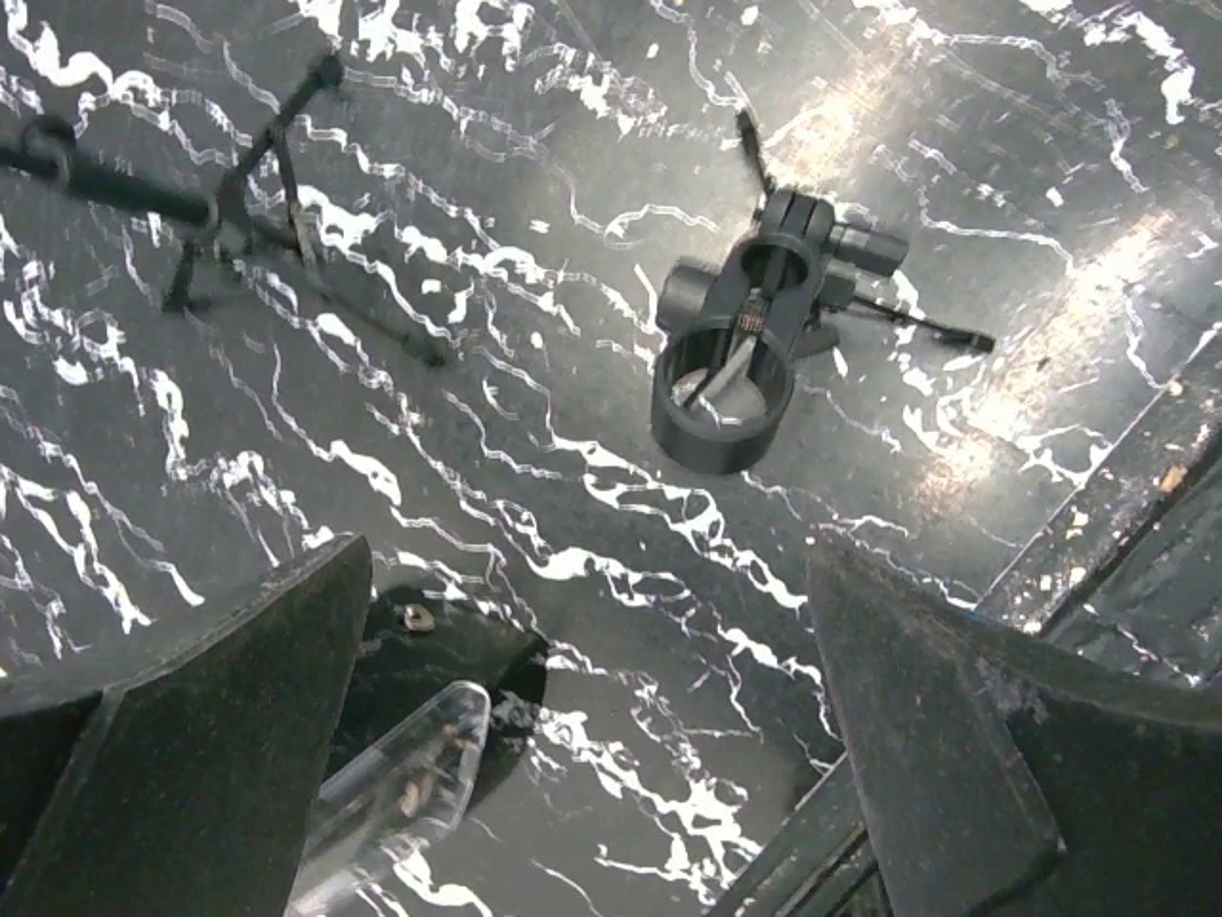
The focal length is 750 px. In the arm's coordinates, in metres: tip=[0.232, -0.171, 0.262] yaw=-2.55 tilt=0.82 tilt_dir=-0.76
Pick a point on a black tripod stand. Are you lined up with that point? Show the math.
Black tripod stand: pixel (44, 153)
Where the gripper would land if it went straight down: (699, 463)
Gap right in the picture: about -0.225 m
Gap up in the picture: about 0.120 m
Picture right, in the arm's axes = (cos(yaw), sin(yaw)) = (cos(-2.55), sin(-2.55)) = (-0.830, -0.558)
Picture up, in the arm's axes = (-sin(yaw), cos(yaw)) = (0.558, -0.830)
Move = gap right * picture right + gap up * picture up = -0.225 * (-0.830, -0.558) + 0.120 * (0.558, -0.830) = (0.254, 0.026) m
Goal = tip + move = (0.232, -0.171) + (0.254, 0.026) = (0.486, -0.145) m
Distance to move = sqrt(0.254^2 + 0.026^2) = 0.255 m
Lined up (within 0.02 m)? 0.255 >= 0.02, so no
